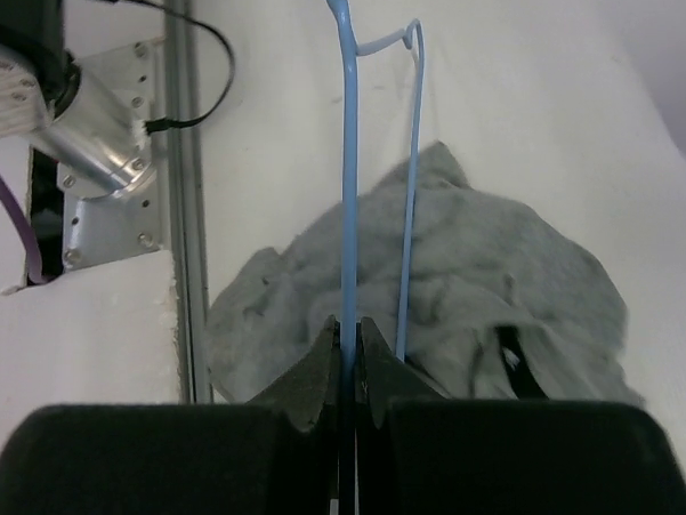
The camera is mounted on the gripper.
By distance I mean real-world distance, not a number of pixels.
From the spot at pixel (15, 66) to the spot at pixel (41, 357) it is 8 inches.
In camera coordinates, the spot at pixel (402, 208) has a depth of 9 inches.
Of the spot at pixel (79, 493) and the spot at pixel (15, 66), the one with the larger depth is the spot at pixel (15, 66).
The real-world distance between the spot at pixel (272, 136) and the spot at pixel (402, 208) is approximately 6 inches.
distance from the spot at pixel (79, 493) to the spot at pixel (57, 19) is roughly 12 inches
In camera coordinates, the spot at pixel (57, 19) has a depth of 10 inches.
